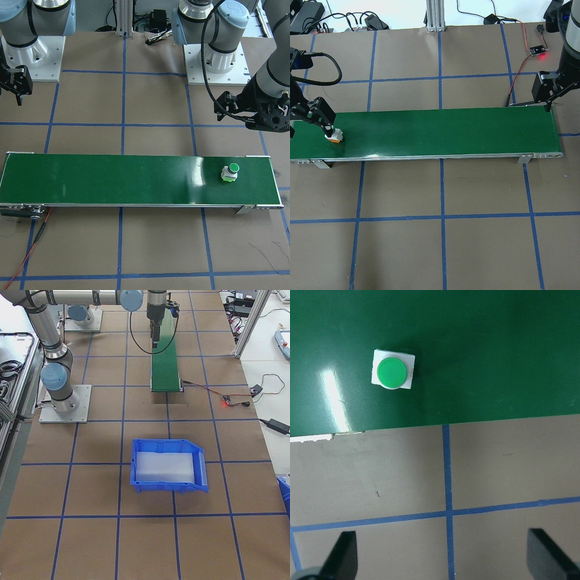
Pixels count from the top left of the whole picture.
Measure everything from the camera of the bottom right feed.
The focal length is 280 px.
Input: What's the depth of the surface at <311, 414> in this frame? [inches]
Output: 11.3 inches
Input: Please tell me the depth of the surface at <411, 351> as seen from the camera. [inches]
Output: 11.2 inches
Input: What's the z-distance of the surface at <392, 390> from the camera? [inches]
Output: 11.5 inches
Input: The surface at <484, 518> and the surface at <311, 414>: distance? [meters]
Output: 0.296 meters
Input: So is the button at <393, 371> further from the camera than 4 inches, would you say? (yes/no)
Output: Yes
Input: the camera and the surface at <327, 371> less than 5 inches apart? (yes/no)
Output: No
